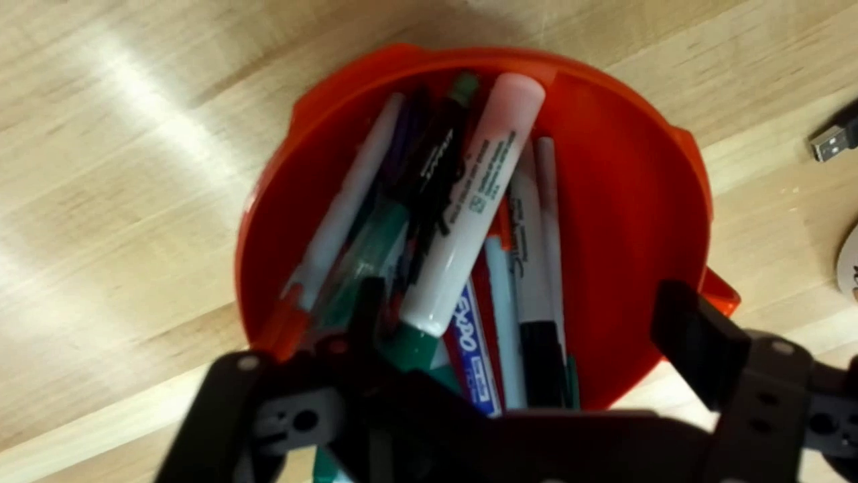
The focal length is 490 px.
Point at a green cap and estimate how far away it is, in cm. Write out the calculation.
Pixel: (466, 84)
Opposite edges: (456, 101), (474, 73)
Apparent span = √((474 - 456)² + (101 - 73)²) = 33 px
Actual span ≈ 1.1 cm
Depth = focal length · actual span / apparent span = 490 · 1.1 / 33 = 16.3 cm
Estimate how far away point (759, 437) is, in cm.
8.0
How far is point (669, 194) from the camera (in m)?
0.165
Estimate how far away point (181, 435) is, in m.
0.086
